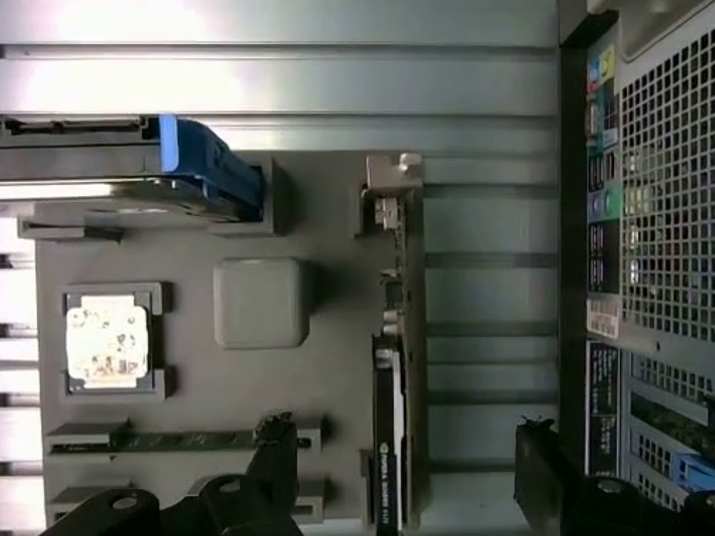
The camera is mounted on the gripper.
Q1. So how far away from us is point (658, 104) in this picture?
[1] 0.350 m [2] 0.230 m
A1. [2] 0.230 m

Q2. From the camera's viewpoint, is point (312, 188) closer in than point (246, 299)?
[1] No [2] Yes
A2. [1] No

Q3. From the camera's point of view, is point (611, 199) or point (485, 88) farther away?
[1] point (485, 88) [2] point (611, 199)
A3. [1] point (485, 88)

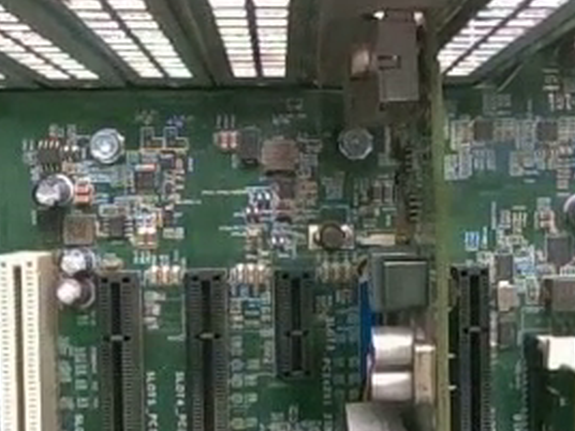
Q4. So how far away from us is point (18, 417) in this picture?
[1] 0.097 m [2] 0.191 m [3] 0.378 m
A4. [2] 0.191 m

